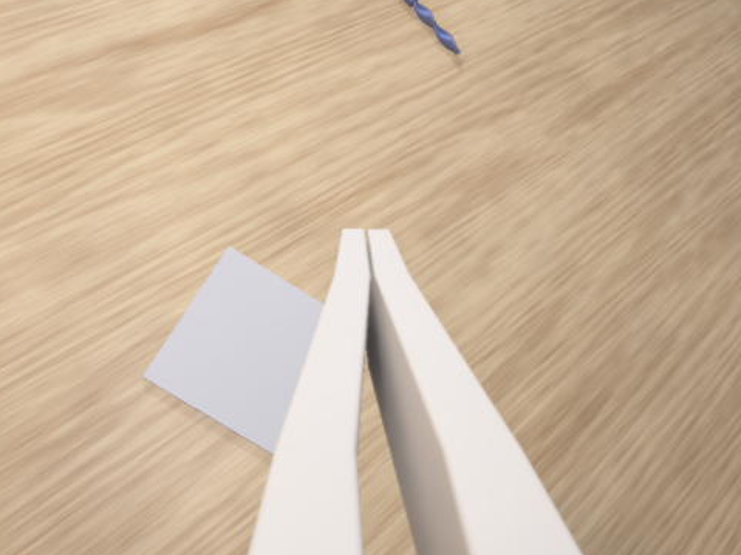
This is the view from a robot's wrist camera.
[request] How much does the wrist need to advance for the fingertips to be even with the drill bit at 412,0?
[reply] 9.3 inches
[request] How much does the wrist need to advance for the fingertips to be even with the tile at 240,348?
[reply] 3.0 inches
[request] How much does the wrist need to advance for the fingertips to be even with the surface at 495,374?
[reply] 3.8 inches
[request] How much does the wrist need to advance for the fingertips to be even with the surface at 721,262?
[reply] 6.9 inches
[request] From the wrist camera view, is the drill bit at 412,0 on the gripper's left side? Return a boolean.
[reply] false
